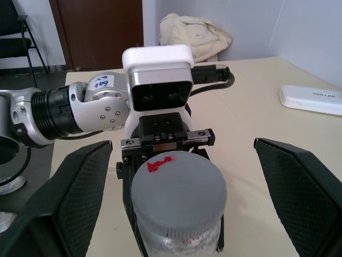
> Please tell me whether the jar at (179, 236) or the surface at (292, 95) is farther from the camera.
The surface at (292, 95) lies farther out.
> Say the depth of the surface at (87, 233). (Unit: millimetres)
Its depth is about 73 millimeters.
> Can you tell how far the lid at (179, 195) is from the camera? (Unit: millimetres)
98 millimeters from the camera.
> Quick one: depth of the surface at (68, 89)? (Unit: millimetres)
About 230 millimeters from the camera.
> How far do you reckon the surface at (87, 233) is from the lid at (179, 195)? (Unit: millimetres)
Estimated: 42 millimeters.
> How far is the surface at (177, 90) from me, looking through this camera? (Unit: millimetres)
That's 147 millimeters.
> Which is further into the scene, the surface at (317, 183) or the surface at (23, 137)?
It would be the surface at (23, 137).
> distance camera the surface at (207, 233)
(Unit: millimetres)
Around 94 millimeters.
